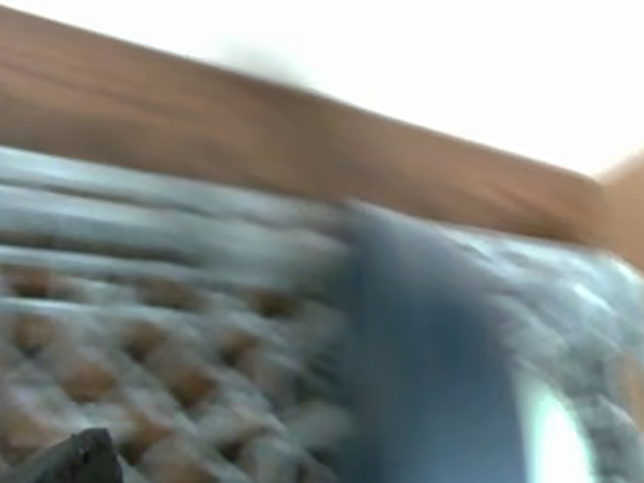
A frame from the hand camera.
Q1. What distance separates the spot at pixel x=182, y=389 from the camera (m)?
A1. 0.370

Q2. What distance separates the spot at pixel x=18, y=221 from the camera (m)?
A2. 0.334

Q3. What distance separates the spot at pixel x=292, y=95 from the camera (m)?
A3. 0.501

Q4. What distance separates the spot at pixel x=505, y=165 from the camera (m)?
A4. 0.581

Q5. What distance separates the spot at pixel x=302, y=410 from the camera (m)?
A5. 0.391

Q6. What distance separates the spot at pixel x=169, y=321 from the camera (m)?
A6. 0.378

